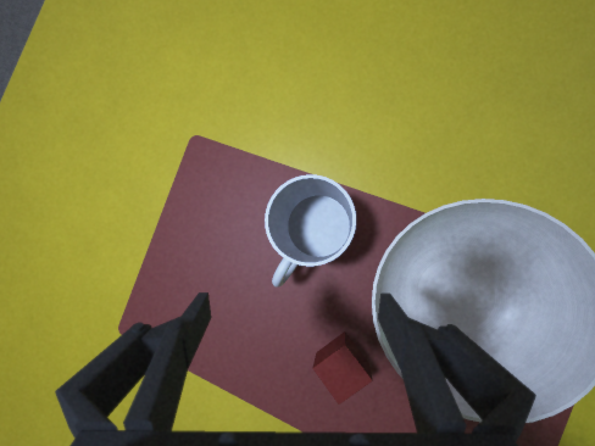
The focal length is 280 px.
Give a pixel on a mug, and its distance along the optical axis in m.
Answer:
(309,223), 0.342 m

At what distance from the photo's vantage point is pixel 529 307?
286mm

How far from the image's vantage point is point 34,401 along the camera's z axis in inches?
15.48

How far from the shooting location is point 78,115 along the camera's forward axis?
41.4 cm

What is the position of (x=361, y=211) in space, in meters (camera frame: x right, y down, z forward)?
(0.078, -0.014, 0.337)

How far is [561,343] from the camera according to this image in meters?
0.260

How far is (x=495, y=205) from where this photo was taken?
25.4 cm

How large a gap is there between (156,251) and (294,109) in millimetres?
269

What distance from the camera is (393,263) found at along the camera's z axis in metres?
0.295

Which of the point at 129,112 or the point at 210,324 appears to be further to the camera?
the point at 129,112

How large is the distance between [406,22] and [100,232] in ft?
1.633

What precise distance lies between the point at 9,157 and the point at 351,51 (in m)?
0.545

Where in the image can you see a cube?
(342, 368)

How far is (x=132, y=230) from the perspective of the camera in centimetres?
38.6

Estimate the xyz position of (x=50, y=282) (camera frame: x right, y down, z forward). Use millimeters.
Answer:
(-367, 88, 402)

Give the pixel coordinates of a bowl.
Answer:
(504,294)

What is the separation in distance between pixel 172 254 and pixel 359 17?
39.4cm

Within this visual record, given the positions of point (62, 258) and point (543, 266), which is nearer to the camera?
point (543, 266)

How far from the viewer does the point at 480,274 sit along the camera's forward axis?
30.8 cm

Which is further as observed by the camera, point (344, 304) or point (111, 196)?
point (111, 196)
